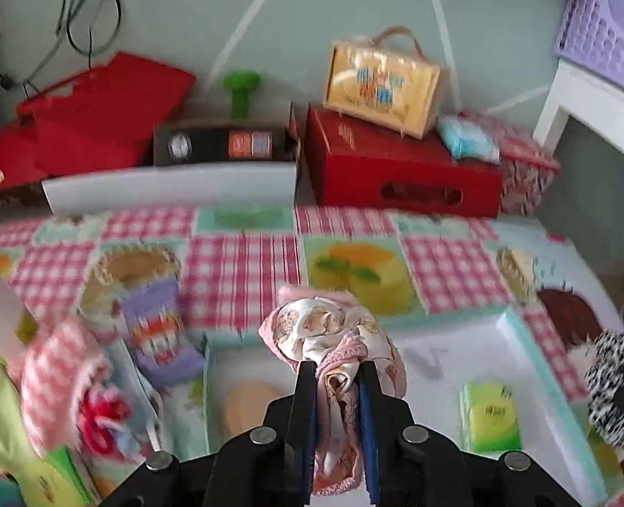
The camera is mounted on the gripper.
Which is nearest the camera out of the white tray at 515,331 and the spot at pixel 599,232? Answer in a sentence.
Answer: The nearer one is the white tray at 515,331.
From the white tray at 515,331, how far is the purple packet at 160,331? Answer in a sentence.
Answer: They're about 333 millimeters apart.
Guess how far the spot at pixel 197,317 is from the lens. Answer in a sentence.
Answer: Its depth is about 288 millimeters.
Distance from camera to the purple packet at 160,331 minus distance to the pink checked cloth at 57,375: what is it? Answer in a sentence.
Answer: My estimate is 71 millimeters.
Tell me the distance between the camera and the green packet at 490,416. Tell me briefly.
Answer: 209 millimeters from the camera.
What's the distance between the spot at pixel 561,407 and the pink checked cloth at 57,375? Answer in a sentence.
Answer: I get 419 millimeters.
Not the pixel distance, the real one: how far is the spot at pixel 599,232 from the green packet at 490,416? Answer in a sentence.
Answer: My estimate is 1245 millimeters.
